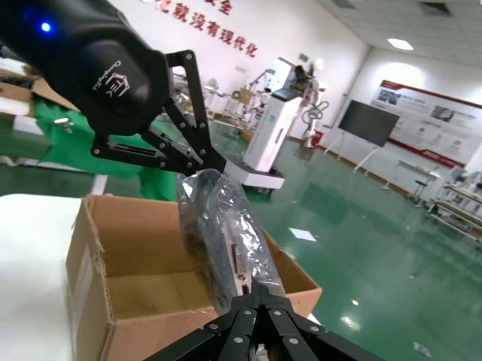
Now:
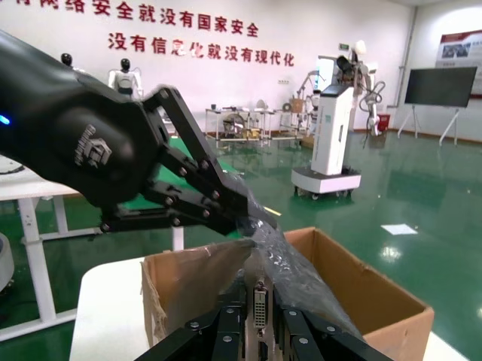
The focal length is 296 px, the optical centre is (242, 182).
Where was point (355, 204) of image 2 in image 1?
[272, 203]
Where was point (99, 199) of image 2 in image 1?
[100, 125]
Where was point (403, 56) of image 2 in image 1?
[348, 86]
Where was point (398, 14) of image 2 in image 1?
[356, 47]
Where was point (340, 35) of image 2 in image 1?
[303, 46]
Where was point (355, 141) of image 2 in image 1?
[288, 147]
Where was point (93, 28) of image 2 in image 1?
out of view
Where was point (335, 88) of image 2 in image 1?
[286, 93]
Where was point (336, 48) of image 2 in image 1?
[296, 56]
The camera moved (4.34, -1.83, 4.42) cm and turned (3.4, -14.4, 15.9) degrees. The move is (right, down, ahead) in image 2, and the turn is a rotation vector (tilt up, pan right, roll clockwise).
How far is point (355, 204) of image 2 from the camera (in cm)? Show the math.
In image 1: (272, 203)
Lens distortion: small
Without the rotation = (272, 203) rotated by (-3.4, 14.4, -15.9) degrees = (358, 202)
Shift in x = 358 - 355 = 3 px, too small to triangulate
Depth by eye: about 307.1 cm
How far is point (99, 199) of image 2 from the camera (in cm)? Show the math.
In image 1: (100, 125)
Lens distortion: small
Without the rotation = (100, 125) rotated by (-3.4, 14.4, -15.9) degrees = (176, 174)
Shift in x = 176 - 99 = 77 px
Pixels from centre = 176 - 242 = -66 px
Depth = (focal length * move right - pixels from centre * move ahead) / shift = (296 * 4.34 - (-66) * 4.42) / 77 = (1284.64 - (-291.72)) / 77 = 1576.36 / 77 = 20.5 cm
